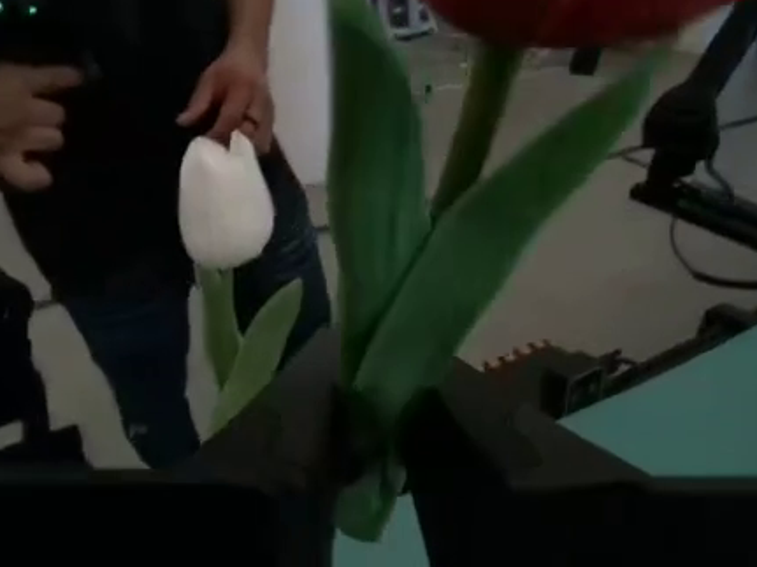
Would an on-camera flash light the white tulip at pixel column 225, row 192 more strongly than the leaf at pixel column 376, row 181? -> no
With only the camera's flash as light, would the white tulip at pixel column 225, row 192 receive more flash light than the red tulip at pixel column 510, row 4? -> no
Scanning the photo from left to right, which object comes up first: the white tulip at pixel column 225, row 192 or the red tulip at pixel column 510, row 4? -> the white tulip
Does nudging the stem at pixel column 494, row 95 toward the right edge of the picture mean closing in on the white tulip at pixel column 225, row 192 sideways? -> no
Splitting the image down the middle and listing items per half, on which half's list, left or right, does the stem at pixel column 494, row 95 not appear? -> left
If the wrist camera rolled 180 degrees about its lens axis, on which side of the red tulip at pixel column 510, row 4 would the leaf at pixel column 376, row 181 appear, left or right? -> right
